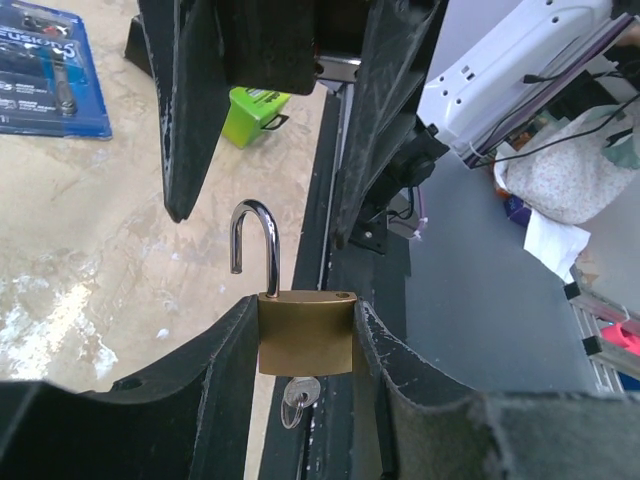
Q1. checking depth order, point (x=252, y=23) or point (x=3, y=266) nearer the camera?
A1. point (x=252, y=23)

Q2. For this image, determine the depth of point (x=225, y=97). (Unit: centimeters) Digits only.
A2. 16.8

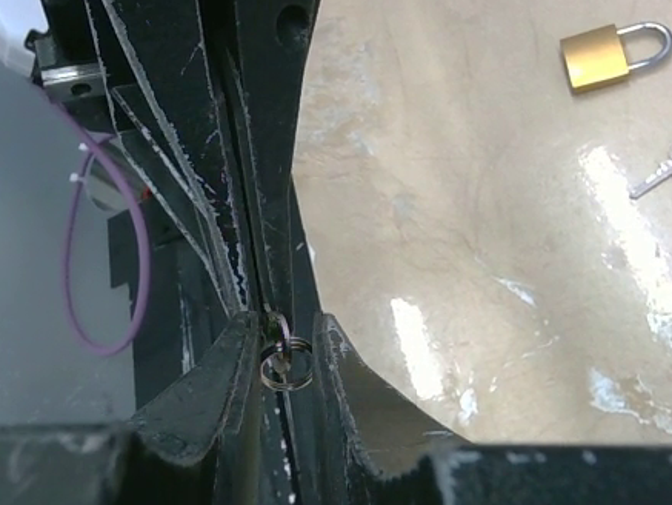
Q3. checking depth order, point (x=43, y=305) or point (x=282, y=288) nearer the camera?
A3. point (x=282, y=288)

Q4. For this image, determine the depth of point (x=134, y=156). (Unit: centimeters) Digits only.
A4. 17.5

